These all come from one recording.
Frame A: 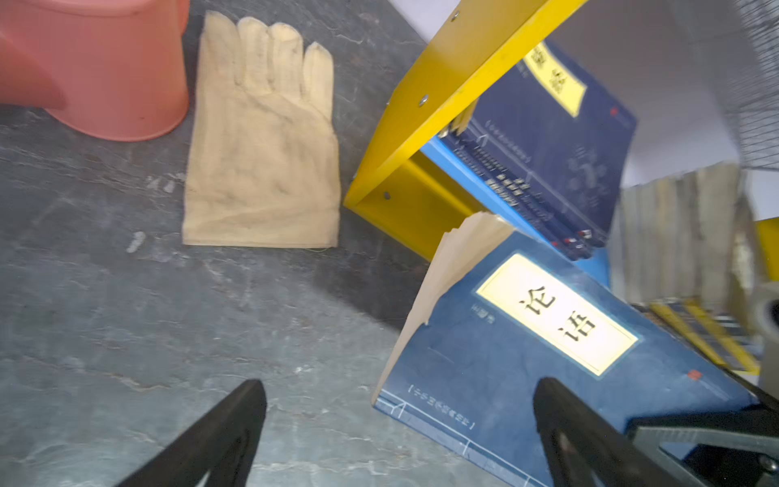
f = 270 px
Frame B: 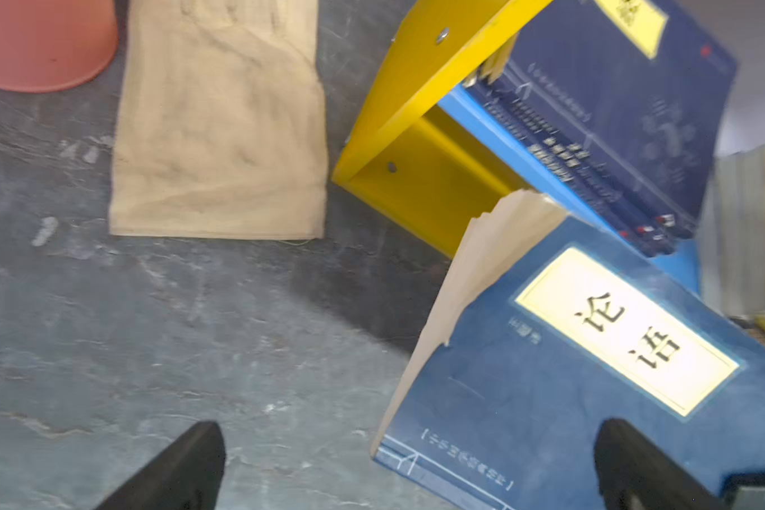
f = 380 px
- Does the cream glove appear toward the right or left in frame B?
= left
